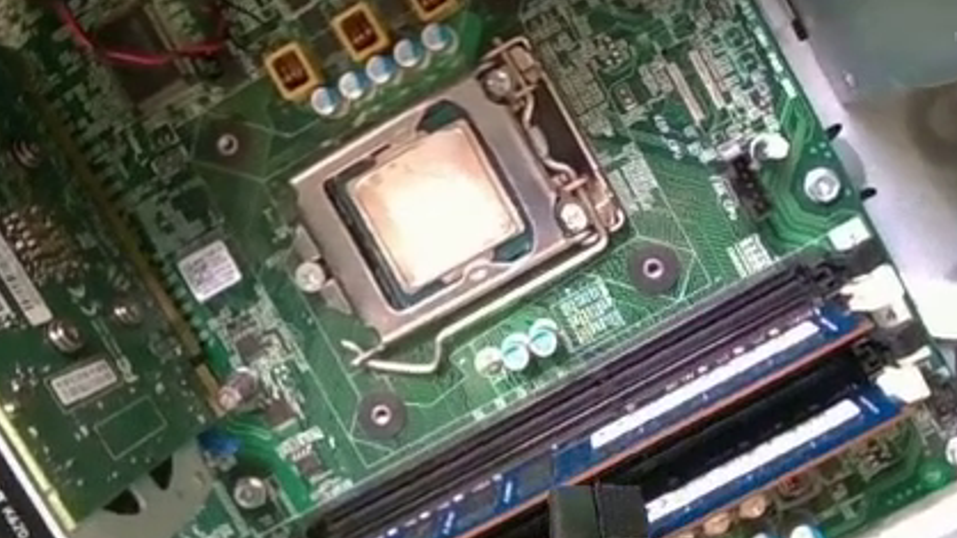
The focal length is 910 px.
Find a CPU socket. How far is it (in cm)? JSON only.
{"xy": [477, 198], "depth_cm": 21.0}
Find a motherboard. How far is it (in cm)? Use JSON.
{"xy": [399, 198], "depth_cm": 21.1}
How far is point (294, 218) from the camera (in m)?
0.219
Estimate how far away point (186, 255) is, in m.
0.221
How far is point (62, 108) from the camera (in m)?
0.219
